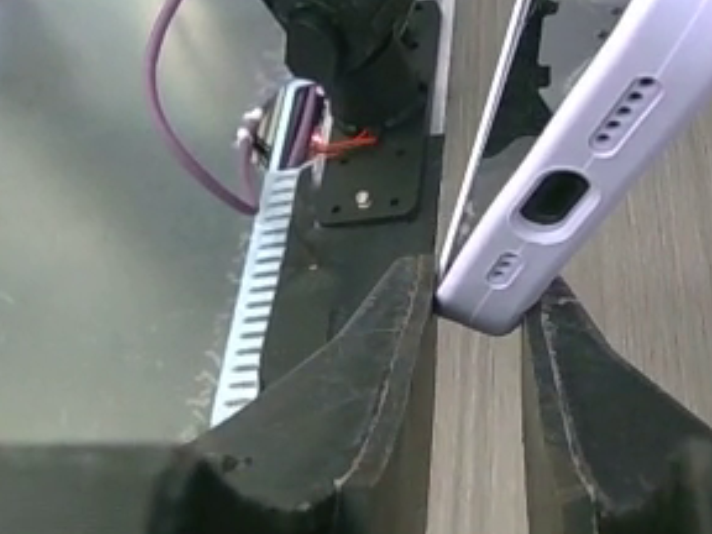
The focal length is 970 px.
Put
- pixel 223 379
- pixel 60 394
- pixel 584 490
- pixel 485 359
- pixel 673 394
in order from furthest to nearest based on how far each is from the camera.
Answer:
pixel 60 394
pixel 223 379
pixel 485 359
pixel 673 394
pixel 584 490

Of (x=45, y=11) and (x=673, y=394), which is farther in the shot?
(x=45, y=11)

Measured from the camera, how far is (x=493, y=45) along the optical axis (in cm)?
67.4

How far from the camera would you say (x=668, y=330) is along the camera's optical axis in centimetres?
50.6

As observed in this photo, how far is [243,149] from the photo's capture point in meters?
0.696

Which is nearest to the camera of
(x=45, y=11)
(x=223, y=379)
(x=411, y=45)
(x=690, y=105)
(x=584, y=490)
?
(x=584, y=490)

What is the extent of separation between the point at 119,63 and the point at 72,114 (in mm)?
58

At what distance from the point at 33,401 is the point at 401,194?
10.41 inches

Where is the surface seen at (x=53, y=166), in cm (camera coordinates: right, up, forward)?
(-22.9, 7.8, 77.4)

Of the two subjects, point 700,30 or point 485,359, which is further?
point 485,359

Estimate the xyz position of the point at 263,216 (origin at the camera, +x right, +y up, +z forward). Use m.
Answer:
(-0.060, 0.035, 0.664)

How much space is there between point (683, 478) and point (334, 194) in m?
0.603

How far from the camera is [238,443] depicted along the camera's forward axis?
84 millimetres

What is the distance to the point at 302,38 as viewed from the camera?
57.3 centimetres

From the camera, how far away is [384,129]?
649 mm

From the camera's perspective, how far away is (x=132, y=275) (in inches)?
26.68

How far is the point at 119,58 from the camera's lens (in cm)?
82.4

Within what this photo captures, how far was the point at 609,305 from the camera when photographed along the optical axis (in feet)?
1.733

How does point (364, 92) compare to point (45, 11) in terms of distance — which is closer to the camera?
point (364, 92)

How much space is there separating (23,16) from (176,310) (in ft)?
1.370

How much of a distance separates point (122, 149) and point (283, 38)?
14.8 cm

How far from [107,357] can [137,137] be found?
193mm

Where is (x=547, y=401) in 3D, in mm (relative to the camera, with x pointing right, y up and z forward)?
(18, -13, 91)
